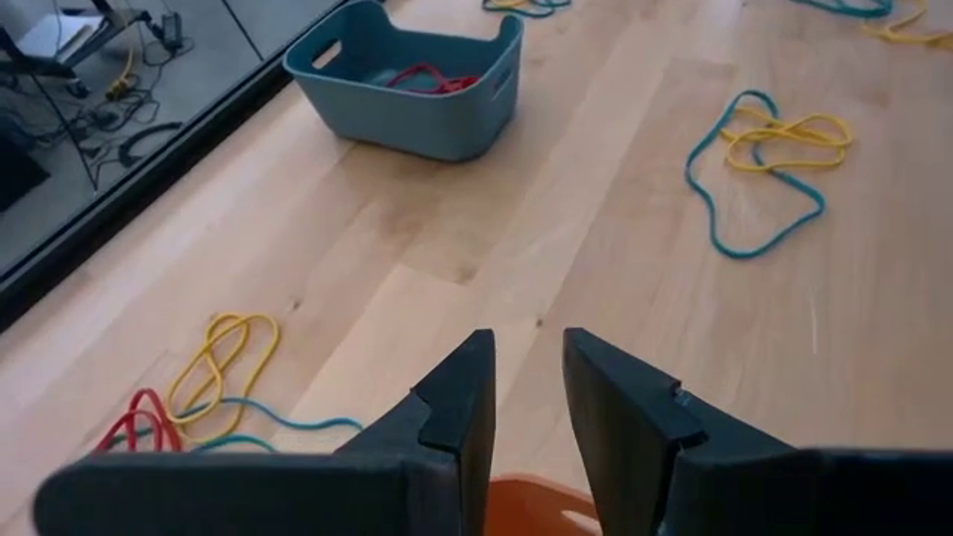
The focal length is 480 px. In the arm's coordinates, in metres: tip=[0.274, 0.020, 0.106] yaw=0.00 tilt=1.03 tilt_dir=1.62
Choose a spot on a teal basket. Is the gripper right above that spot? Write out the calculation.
Teal basket: at (444, 127)
Where the gripper would land: (530, 492)
Gap right in the image ≈ -0.038 m
Gap up in the image ≈ 0.202 m
Image right, in the arm's axes = (cos(yaw), sin(yaw)) = (cos(0.00), sin(0.00)) = (1.000, 0.000)
Image up, in the arm's axes = (-sin(yaw), cos(yaw)) = (0.000, 1.000)
Move = gap right × image right + gap up × image up = -0.038 × (1.000, 0.000) + 0.202 × (0.000, 1.000) = (-0.038, 0.202) m
Goal = tip + move = (0.274, 0.020) + (-0.038, 0.202) = (0.236, 0.222) m
Length of the move = √((-0.038)² + 0.202²) = 0.206 m
Lined up (within 0.02 m)? 0.206 ≥ 0.02, so no
